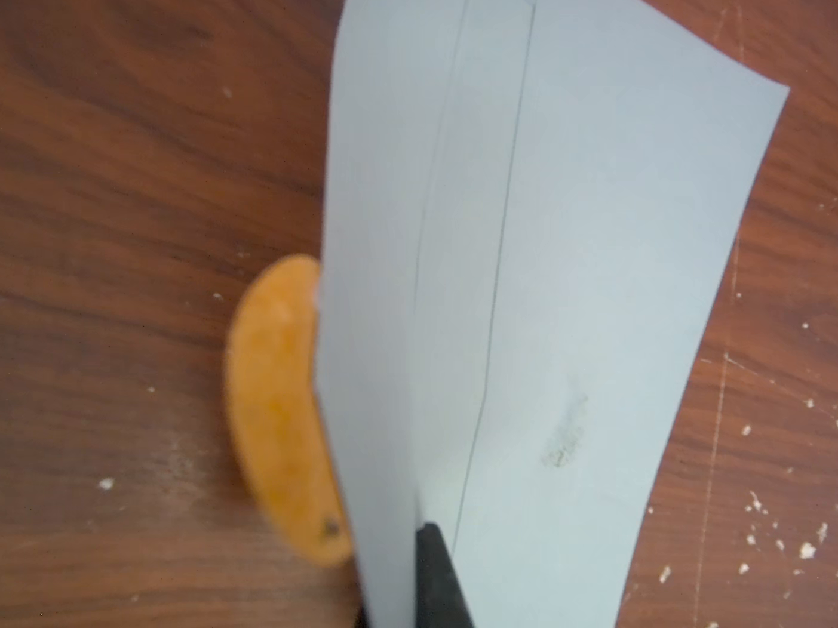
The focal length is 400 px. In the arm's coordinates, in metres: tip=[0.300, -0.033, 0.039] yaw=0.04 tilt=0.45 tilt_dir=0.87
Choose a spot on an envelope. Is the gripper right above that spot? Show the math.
Envelope: at (547, 139)
Spot straight below the gripper: (386, 486)
Offset right in the image: about 0.047 m
Offset up in the image: about 0.090 m
Image right, in the arm's axes = (cos(yaw), sin(yaw)) = (cos(0.04), sin(0.04)) = (0.999, 0.040)
Image up, in the arm's axes = (-sin(yaw), cos(yaw)) = (-0.040, 0.999)
Move = offset right * image right + offset up * image up = 0.047 * (0.999, 0.040) + 0.090 * (-0.040, 0.999) = (0.043, 0.092) m
New position = tip + move = (0.300, -0.033) + (0.043, 0.092) = (0.343, 0.059) m
Distance to move = sqrt(0.043^2 + 0.092^2) = 0.102 m
Lined up (within 0.02 m)? 0.102 >= 0.02, so no
